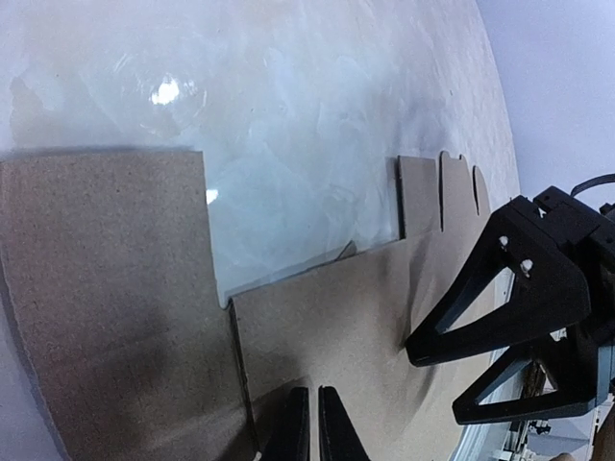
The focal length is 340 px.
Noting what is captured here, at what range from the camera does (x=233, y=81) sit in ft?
0.275

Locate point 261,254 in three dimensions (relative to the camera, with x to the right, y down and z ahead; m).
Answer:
(-0.013, 0.006, 0.092)

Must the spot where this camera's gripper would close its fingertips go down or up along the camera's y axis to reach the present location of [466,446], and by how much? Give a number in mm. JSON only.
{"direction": "down", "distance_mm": 180}

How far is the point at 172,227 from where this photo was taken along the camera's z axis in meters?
0.070

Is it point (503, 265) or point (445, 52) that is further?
point (445, 52)

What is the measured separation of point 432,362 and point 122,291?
0.392ft

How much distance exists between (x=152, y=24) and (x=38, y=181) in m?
0.045

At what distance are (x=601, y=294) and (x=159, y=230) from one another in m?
0.153

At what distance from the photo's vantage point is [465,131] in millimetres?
242

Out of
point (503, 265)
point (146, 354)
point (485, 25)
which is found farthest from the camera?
point (485, 25)

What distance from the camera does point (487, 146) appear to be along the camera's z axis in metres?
0.303

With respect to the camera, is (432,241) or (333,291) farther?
(432,241)

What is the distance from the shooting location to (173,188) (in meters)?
0.070

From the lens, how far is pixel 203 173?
0.077 m

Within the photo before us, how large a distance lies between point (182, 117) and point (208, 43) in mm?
23

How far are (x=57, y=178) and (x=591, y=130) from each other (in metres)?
0.666

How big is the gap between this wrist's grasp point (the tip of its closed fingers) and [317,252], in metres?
0.046

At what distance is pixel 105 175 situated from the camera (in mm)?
58

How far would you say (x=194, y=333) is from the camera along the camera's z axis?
74 millimetres

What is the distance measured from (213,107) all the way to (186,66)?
0.013 metres

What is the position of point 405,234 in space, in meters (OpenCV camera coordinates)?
(0.045, 0.002, 0.152)

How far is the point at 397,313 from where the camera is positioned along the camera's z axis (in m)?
0.143

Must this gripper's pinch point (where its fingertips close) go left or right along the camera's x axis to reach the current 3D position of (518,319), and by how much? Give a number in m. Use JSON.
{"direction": "right", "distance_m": 0.073}

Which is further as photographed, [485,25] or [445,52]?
[485,25]

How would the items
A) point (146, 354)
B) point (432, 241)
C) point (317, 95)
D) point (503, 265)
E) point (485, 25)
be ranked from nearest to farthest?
point (146, 354), point (317, 95), point (503, 265), point (432, 241), point (485, 25)

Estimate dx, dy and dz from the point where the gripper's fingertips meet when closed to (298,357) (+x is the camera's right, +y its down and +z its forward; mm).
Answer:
(-4, -13, 3)

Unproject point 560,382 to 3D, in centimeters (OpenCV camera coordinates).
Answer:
(13.0, 7.8, 12.9)
